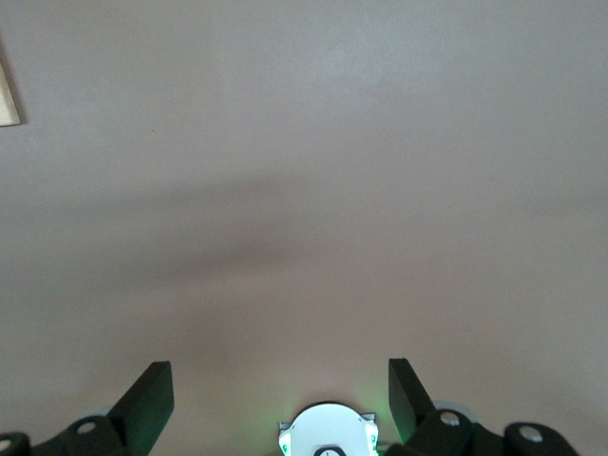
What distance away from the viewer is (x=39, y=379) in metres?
0.65

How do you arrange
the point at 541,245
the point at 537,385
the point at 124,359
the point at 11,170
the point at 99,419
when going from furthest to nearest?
the point at 537,385
the point at 124,359
the point at 541,245
the point at 11,170
the point at 99,419

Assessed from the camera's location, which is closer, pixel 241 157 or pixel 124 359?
pixel 241 157

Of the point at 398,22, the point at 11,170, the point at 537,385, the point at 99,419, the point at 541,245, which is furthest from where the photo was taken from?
the point at 537,385

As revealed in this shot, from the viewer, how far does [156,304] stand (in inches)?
24.18

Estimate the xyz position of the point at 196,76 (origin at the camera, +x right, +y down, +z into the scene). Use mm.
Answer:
(-154, -214, 511)

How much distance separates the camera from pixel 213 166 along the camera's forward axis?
549 millimetres

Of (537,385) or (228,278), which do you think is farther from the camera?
(537,385)

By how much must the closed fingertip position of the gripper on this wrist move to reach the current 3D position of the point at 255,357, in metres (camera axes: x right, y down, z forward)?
(-0.080, 0.168, 0.487)

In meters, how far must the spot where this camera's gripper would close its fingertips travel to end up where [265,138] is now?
0.42

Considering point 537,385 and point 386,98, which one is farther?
point 537,385

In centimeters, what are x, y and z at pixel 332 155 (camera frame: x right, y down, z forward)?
(4.0, -11.1, 54.9)

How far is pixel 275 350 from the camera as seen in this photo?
64.7 centimetres

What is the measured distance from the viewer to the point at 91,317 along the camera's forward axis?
2.026ft

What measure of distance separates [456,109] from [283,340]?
46.3 centimetres

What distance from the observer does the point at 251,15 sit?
49.0 centimetres

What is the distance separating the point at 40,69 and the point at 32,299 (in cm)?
36.3

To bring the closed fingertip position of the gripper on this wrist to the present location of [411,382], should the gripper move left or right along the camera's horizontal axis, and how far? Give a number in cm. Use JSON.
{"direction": "right", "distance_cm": 4.7}

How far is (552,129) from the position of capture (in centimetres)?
54.6

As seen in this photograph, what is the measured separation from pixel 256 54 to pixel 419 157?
0.28m

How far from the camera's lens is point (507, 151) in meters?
0.55

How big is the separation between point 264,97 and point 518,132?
0.38 meters

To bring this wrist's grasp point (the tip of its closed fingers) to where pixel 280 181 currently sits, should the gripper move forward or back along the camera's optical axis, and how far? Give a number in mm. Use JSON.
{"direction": "forward", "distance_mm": 395}

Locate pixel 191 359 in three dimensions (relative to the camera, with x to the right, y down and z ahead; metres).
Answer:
(-0.203, 0.230, 0.648)

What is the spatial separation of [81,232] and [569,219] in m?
0.78

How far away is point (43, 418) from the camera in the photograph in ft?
2.22

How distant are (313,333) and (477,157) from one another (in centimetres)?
39.2
